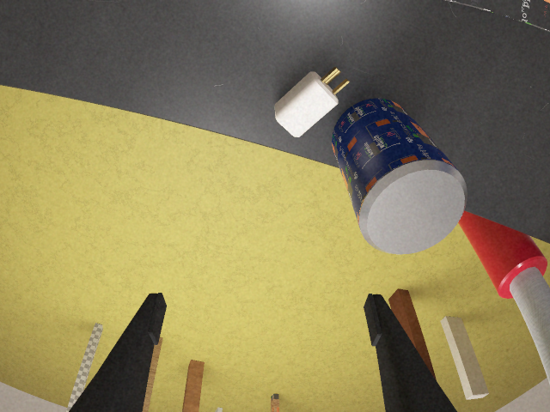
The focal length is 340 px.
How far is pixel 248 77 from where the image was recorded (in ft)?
0.821

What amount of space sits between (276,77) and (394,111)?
0.306 feet

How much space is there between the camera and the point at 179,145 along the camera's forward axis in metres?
1.086

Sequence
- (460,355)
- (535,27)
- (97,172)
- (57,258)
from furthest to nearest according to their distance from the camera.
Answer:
(460,355) > (57,258) > (97,172) > (535,27)

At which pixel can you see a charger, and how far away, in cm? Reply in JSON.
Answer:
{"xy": [308, 102], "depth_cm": 23.1}

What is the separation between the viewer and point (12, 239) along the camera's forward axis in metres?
1.340

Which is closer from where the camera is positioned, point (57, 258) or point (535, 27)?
point (535, 27)

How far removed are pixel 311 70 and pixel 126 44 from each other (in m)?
0.147

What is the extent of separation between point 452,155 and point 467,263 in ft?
4.823

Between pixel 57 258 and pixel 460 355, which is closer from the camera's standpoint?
pixel 57 258

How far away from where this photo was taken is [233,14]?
0.720 ft

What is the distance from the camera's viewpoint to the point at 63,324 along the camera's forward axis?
1.794 meters

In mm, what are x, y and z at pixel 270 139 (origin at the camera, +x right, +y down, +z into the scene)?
(-4, -56, 284)

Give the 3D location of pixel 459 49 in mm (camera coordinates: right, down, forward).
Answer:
(155, -129, 233)

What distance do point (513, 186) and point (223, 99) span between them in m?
0.323

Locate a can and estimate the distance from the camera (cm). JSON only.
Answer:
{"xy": [396, 178], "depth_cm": 18.0}

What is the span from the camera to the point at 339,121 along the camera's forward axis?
0.265 metres

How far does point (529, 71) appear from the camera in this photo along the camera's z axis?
0.239 meters

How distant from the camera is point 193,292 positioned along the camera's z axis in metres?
1.551
